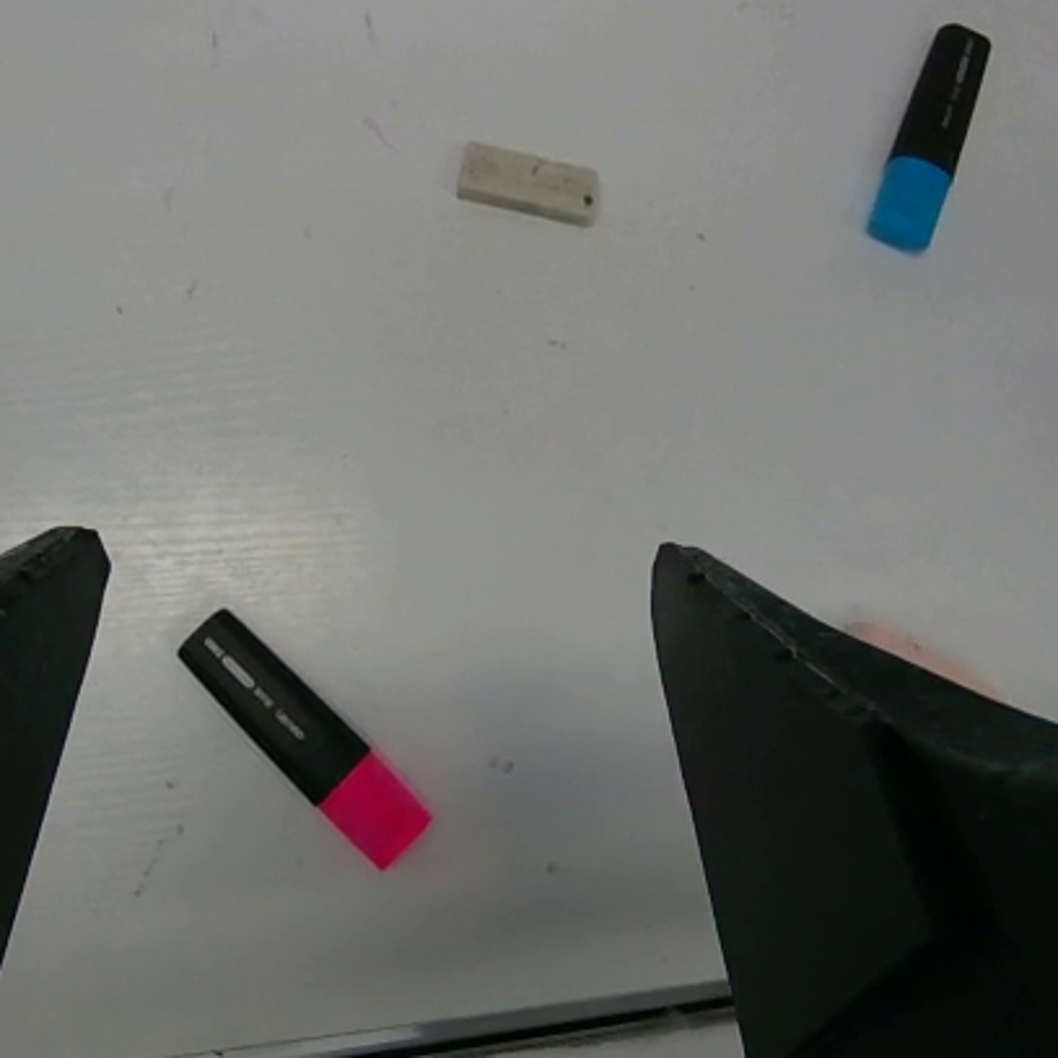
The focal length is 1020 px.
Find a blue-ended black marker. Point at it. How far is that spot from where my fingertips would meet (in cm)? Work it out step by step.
Where the fingertips would meet: at (370, 559), depth ~ 14.9 cm
Blue-ended black marker: at (927, 149), depth ~ 41.3 cm
Forward = object depth - fingertip depth = 41.3 - 14.9 = 26.4 cm
Right of the fingertips ~ 21.6 cm
Down from the fingertips ~ -13.8 cm
Distance = sqrt(forward**2 + right**2 + down**2) = sqrt(26.4**2 + 21.6**2 + (-13.8)**2) = 36.8 cm
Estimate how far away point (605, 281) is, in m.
0.407
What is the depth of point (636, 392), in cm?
39.9
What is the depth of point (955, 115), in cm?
41.9
